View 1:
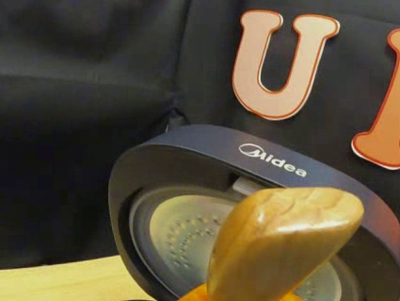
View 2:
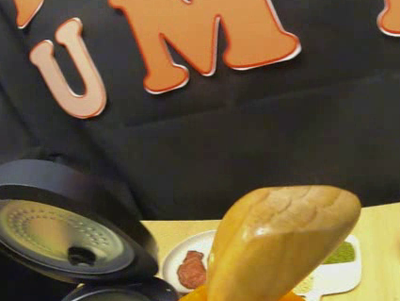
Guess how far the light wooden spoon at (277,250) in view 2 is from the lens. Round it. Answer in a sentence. The light wooden spoon at (277,250) in view 2 lies at roughly 7 cm from the camera.
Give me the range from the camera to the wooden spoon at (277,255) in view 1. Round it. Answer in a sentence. Relative to the camera, the wooden spoon at (277,255) in view 1 sits at a depth of 7 cm.
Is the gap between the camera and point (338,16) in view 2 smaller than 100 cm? Yes
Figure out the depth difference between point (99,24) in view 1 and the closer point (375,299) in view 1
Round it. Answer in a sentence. The difference in camera distance, point (99,24) in view 1 minus point (375,299) in view 1, is 70 cm.
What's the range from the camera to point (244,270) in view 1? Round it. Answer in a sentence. Point (244,270) in view 1 appears at a camera distance of 8 cm.
